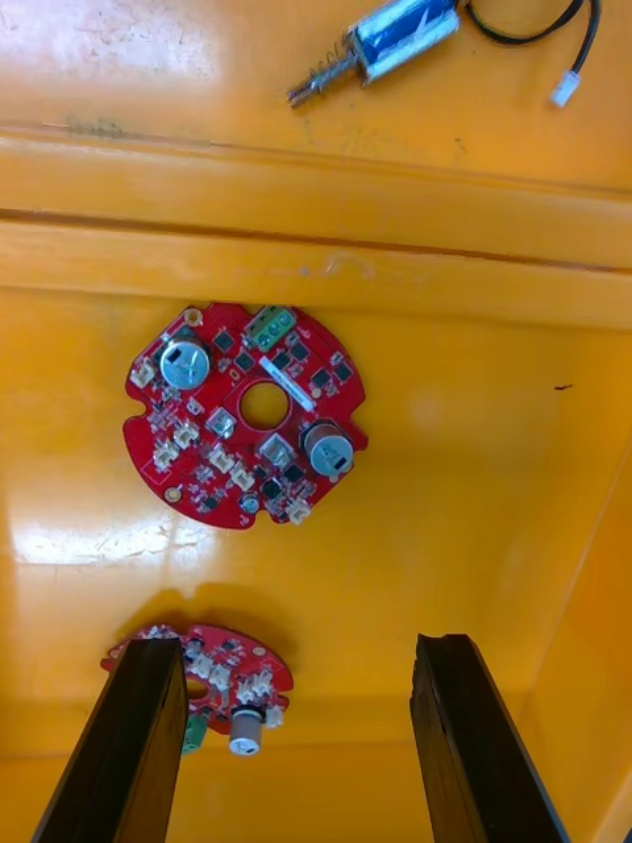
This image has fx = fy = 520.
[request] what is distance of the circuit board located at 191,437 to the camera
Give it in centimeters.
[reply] It's about 19.1 cm away.
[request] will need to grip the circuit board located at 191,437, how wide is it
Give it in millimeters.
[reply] The circuit board located at 191,437: about 81 mm.
